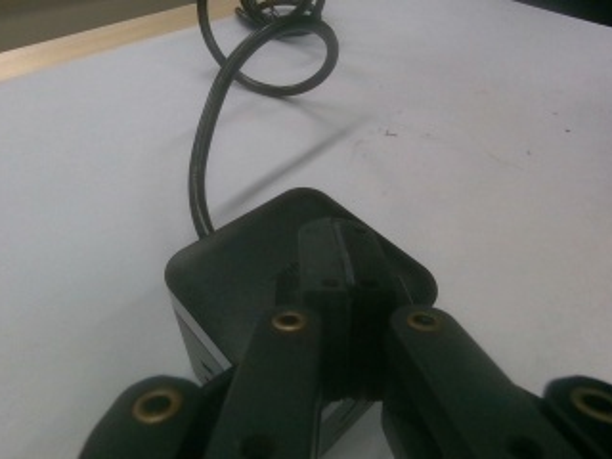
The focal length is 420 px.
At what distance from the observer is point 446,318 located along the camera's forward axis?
74 mm

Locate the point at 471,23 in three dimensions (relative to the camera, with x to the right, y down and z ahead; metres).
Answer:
(0.160, -0.200, 0.406)

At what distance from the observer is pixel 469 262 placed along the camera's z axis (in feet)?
0.66

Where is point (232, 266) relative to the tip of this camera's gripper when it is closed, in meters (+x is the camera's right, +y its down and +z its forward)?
(-0.026, 0.003, 0.002)

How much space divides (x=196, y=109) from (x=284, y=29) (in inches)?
3.94

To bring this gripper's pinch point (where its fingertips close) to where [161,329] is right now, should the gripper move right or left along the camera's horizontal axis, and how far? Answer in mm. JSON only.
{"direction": "left", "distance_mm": 64}

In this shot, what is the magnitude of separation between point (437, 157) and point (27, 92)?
0.28 meters

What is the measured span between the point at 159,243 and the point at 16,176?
9.8 cm

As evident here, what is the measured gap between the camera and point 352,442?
14.1 centimetres

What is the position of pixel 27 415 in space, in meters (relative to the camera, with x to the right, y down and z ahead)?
(-0.096, 0.064, 0.139)

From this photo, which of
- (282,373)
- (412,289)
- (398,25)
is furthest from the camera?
(398,25)

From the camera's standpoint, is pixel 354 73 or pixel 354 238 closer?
pixel 354 238

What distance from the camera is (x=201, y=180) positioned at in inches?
6.97

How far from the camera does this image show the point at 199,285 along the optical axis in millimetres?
110

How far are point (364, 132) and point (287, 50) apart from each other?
0.12 metres

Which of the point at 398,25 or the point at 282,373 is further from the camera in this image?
the point at 398,25

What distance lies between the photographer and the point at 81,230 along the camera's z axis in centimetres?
19.7

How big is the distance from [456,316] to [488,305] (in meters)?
0.02

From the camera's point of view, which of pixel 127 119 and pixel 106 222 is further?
pixel 127 119

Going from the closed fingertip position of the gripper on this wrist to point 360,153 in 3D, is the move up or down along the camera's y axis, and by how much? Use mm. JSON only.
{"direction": "up", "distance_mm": 53}

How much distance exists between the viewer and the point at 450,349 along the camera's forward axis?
0.214 ft

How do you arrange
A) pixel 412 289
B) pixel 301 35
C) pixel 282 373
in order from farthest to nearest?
pixel 301 35, pixel 412 289, pixel 282 373

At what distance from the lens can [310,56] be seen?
33.8cm

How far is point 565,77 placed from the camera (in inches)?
13.33

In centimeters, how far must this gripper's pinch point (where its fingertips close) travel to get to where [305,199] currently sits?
2.8

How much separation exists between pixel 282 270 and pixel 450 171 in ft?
0.57

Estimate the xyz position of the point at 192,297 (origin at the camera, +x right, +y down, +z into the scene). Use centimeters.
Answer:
(-3.0, 1.8, 10.9)
